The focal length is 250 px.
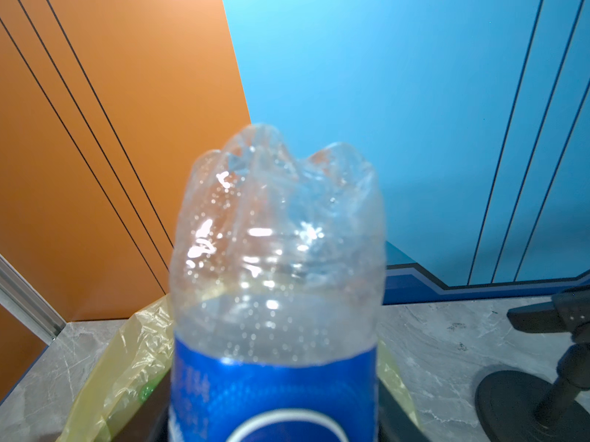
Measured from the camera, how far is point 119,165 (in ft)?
1.196

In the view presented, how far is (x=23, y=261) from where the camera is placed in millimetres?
481

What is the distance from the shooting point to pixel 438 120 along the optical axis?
1.097 ft

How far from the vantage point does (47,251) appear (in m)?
0.463

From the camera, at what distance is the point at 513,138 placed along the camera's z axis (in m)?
0.348

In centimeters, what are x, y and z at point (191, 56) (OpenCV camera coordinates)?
(-12.8, -19.0, 28.9)

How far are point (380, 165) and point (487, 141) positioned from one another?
13.3 centimetres

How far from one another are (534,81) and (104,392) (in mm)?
509

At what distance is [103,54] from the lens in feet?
0.937

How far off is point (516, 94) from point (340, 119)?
0.204 meters

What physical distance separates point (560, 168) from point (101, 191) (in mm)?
684

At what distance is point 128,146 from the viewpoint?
1.142 ft

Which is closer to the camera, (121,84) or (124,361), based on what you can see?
(124,361)

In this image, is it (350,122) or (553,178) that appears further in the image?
(553,178)

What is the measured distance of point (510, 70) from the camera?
0.305 meters

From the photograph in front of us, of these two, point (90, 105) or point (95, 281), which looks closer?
point (90, 105)

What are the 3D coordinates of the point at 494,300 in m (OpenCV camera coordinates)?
(0.345, 0.129, 0.475)

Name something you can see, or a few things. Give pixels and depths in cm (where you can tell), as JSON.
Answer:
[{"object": "bin", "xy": [124, 355], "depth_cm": 18.2}, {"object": "clear blue-label Pepsi bottle", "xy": [277, 249]}]
